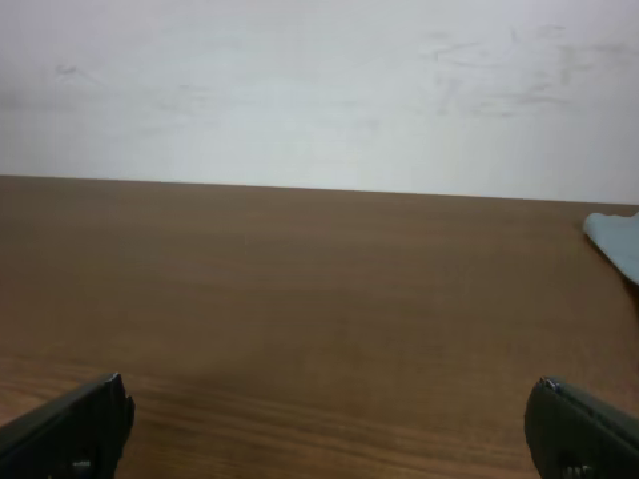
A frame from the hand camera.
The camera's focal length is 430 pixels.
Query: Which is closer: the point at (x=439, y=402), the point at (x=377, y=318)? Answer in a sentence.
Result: The point at (x=439, y=402) sits closer.
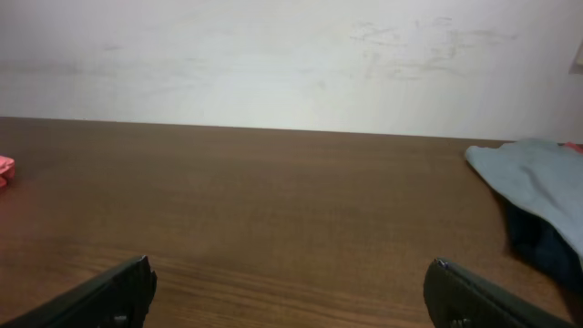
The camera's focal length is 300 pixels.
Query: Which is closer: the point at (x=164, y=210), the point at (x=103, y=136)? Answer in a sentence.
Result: The point at (x=164, y=210) sits closer.
